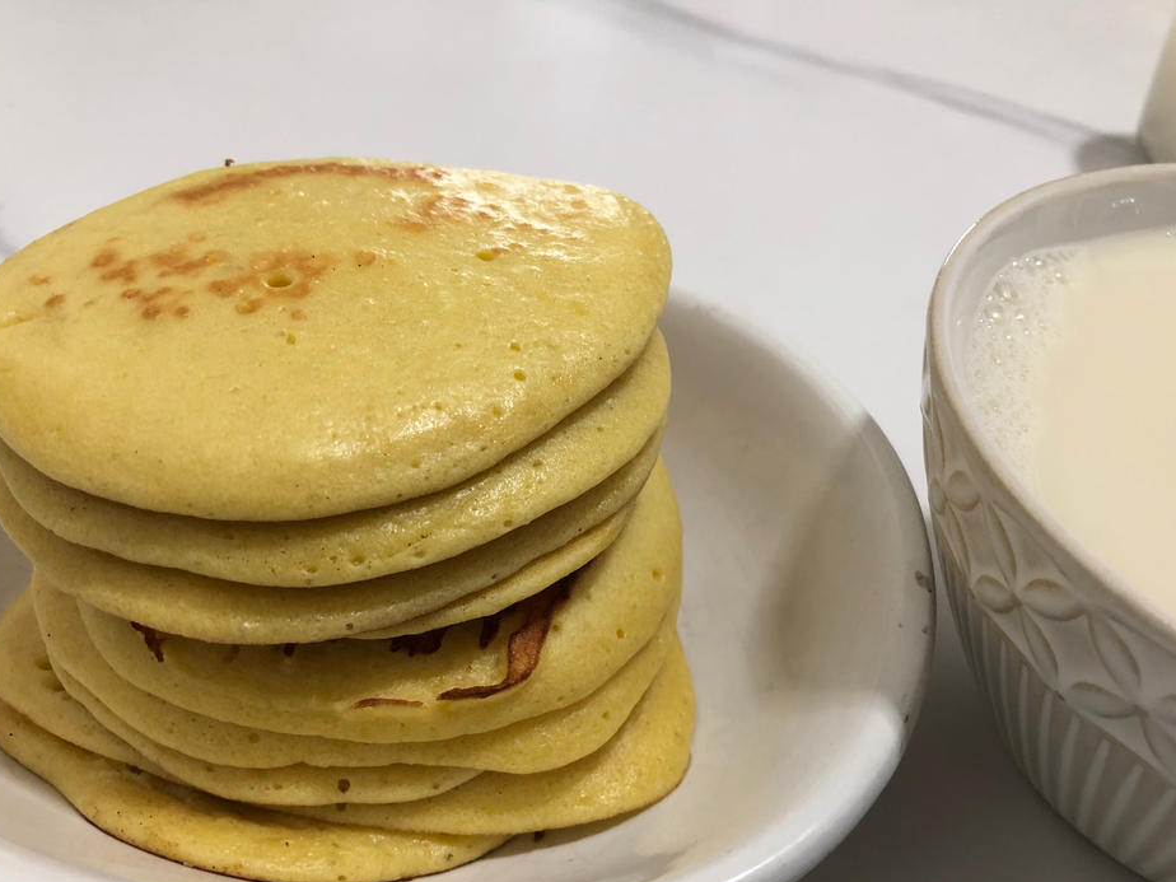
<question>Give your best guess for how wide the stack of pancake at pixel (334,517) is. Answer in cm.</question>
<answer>around 11.5 centimetres</answer>
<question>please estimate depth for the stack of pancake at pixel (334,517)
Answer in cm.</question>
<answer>around 22.8 centimetres</answer>
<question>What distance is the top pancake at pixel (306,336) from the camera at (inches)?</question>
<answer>around 9.3 inches</answer>
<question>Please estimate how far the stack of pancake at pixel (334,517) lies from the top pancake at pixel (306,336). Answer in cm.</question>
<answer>around 2.7 centimetres</answer>
